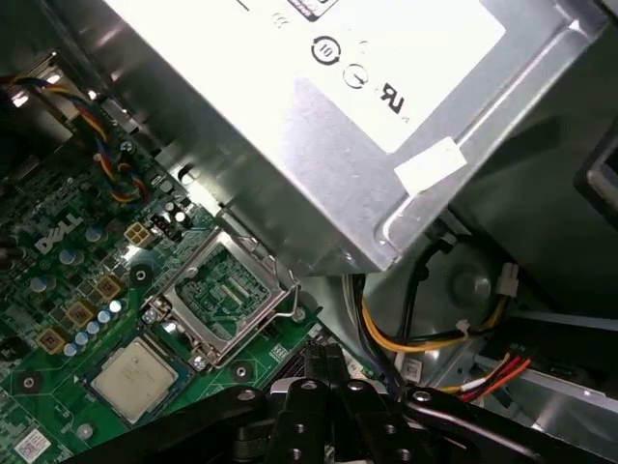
(1) Can I get the width of the cpu located at (136, 378)? Roughly is fine. Reply in plain English.
Solution: In reality, the cpu located at (136, 378) is 3 centimeters wide.
(2) From where this photo was taken, how far away is the green motherboard located at (58, 290)? Roughly is fine. Reply in plain English.
Solution: The distance between the lens and the green motherboard located at (58, 290) is 20 centimeters.
(3) nearer the camera? the silver power supply located at (319, 107) or the cpu located at (136, 378)
Reply in plain English.
Solution: Comparing the silver power supply located at (319, 107) and the cpu located at (136, 378), the smaller distance from the camera belongs to the silver power supply.
